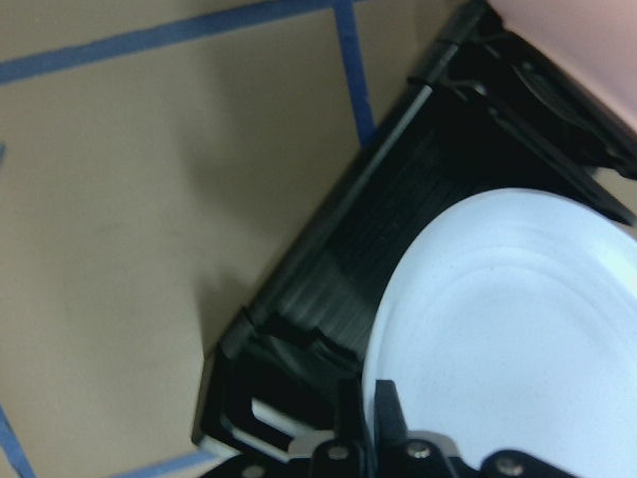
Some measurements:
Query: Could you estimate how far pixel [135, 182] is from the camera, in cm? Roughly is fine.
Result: Close to 28 cm.
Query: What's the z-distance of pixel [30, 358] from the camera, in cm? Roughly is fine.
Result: It's roughly 30 cm from the lens.
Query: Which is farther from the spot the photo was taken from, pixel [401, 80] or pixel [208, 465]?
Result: Pixel [208, 465], it's more distant.
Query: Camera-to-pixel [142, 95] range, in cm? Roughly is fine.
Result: It's about 27 cm away.
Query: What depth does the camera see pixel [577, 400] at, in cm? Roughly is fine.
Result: I'd estimate 20 cm.
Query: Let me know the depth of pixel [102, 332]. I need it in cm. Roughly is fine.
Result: Pixel [102, 332] sits about 30 cm away.
